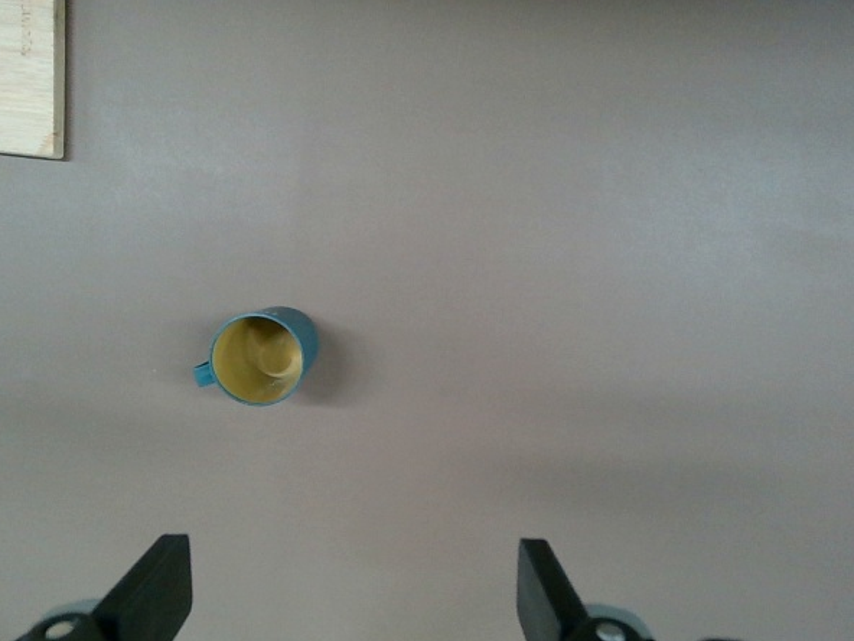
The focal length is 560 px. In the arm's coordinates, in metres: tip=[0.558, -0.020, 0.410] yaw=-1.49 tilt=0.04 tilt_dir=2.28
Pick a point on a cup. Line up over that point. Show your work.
Cup: at (263, 351)
Going straight down, the gripper lands at: (395, 348)
Gap right in the image ≈ -0.136 m
Gap up in the image ≈ -0.001 m
Image right, in the arm's axes = (cos(yaw), sin(yaw)) = (cos(-1.49), sin(-1.49)) = (0.081, -0.997)
Image up, in the arm's axes = (-sin(yaw), cos(yaw)) = (0.997, 0.081)
Move = gap right × image right + gap up × image up = -0.136 × (0.081, -0.997) + (-0.001) × (0.997, 0.081) = (-0.012, 0.136) m
Target = tip + move = (0.558, -0.020) + (-0.012, 0.136) = (0.546, 0.116) m
Length of the move = √((-0.012)² + 0.136²) = 0.137 m
Already lined up (within 0.02 m)? 0.137 ≥ 0.02, so no
